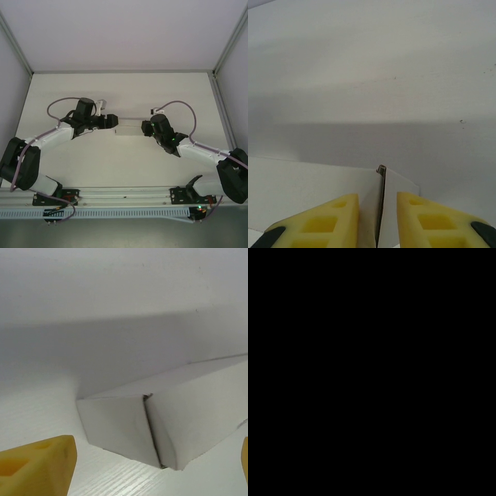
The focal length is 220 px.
the paper box located at (190, 404) from gripper fingertips	5 centimeters
